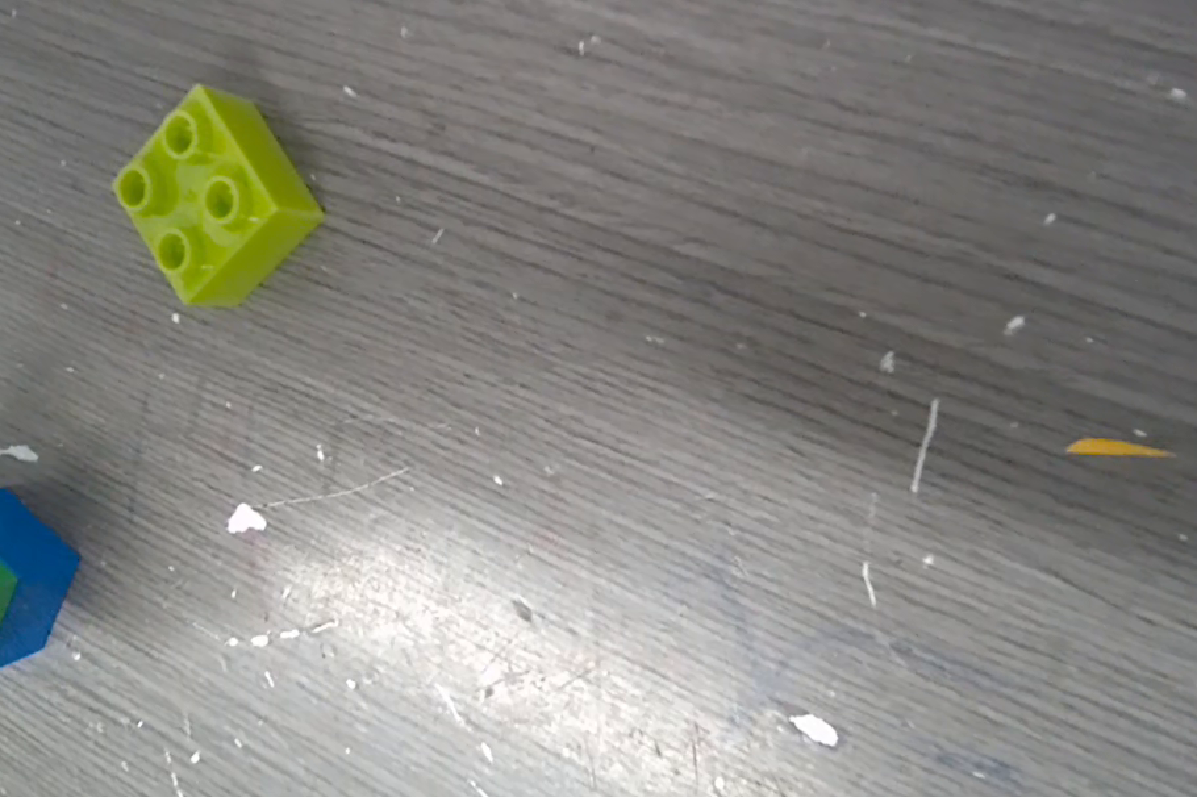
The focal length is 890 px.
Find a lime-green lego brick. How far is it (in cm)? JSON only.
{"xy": [211, 191], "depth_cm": 19.1}
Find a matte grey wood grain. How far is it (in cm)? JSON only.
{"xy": [1193, 59], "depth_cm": 14.4}
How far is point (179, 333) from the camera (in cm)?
22.3
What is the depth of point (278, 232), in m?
0.196
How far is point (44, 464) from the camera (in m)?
0.244
